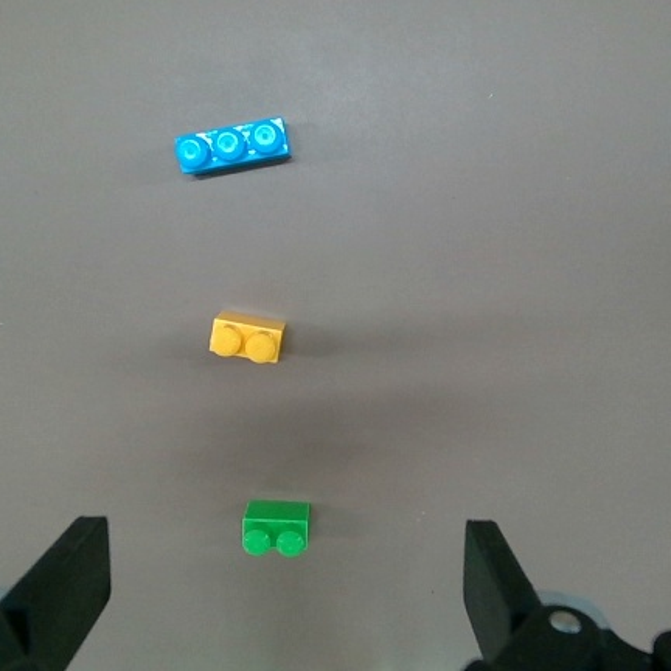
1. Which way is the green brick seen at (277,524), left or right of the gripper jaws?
Left.
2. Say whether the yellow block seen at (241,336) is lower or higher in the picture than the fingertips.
Higher.
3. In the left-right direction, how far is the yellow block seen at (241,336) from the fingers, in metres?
0.068 m left.
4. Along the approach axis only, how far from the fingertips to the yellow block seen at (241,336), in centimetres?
38.0 cm.
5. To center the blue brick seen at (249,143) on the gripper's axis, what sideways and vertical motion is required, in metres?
0.057 m left and 0.168 m up.
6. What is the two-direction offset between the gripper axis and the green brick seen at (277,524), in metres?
0.039 m left and 0.186 m down.
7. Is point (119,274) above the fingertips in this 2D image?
Yes.
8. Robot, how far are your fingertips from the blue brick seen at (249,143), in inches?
15.8 in.
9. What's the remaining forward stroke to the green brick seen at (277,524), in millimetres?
402 mm.
